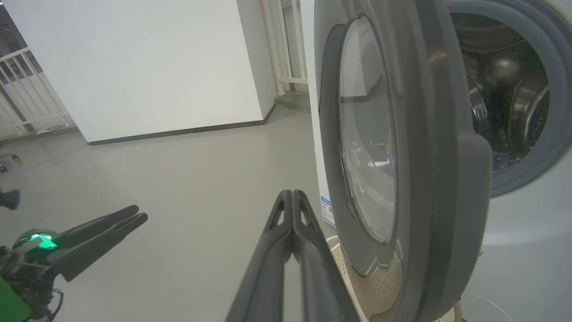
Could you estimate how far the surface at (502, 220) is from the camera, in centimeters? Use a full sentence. In camera coordinates, the surface at (502, 220) has a depth of 33 centimeters.
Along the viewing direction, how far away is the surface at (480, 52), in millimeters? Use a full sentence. The range from the camera to the surface at (480, 52) is 286 millimeters.
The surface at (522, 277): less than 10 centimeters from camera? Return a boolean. False
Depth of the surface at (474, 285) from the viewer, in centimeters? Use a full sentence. From where the picture was taken, the surface at (474, 285) is about 41 centimeters away.
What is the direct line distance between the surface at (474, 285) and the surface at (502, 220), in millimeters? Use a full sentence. The surface at (474, 285) and the surface at (502, 220) sit about 163 millimeters from each other.
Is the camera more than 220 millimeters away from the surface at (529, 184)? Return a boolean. True
